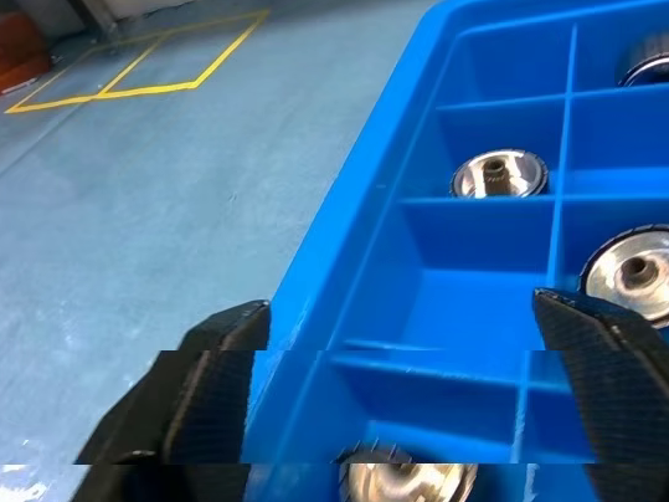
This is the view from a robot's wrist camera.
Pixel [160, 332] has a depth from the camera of 9.6 inches.
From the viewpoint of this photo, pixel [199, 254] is 11.1 inches away.
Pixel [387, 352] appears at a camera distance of 5.3 inches.
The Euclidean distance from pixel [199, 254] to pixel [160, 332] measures 2.2 inches.
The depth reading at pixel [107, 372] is 9.4 inches.
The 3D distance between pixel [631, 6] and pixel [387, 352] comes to 6.6 inches.
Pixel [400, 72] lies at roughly 7.8 inches from the camera.
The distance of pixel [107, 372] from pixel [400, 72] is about 7.6 inches.
